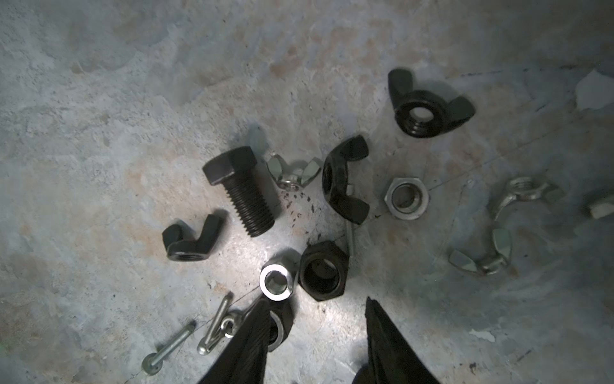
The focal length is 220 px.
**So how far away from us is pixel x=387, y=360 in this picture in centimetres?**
6.7 centimeters

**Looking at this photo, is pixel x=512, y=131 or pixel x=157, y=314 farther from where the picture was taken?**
pixel x=157, y=314

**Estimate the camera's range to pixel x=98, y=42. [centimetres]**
12.9 centimeters

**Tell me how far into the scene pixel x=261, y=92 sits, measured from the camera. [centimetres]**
11.5 centimeters

